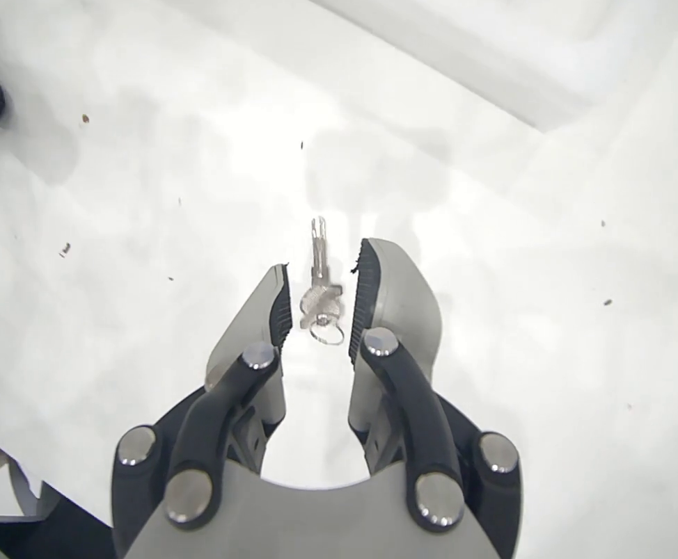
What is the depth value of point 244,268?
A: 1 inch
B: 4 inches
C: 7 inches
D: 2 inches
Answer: C: 7 inches
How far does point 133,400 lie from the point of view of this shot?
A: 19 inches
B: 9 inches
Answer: B: 9 inches
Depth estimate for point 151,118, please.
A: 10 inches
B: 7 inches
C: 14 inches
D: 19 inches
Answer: B: 7 inches
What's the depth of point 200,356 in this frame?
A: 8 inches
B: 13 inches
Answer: A: 8 inches
